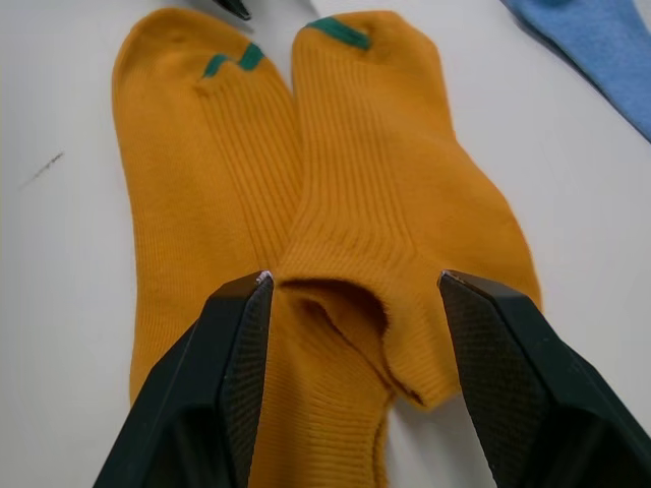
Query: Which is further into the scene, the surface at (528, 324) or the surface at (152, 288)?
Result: the surface at (152, 288)
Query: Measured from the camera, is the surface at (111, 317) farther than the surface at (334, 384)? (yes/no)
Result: yes
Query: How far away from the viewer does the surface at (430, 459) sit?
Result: 4.3 in
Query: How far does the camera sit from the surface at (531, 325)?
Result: 2.7 in
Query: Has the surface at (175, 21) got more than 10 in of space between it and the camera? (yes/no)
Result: no
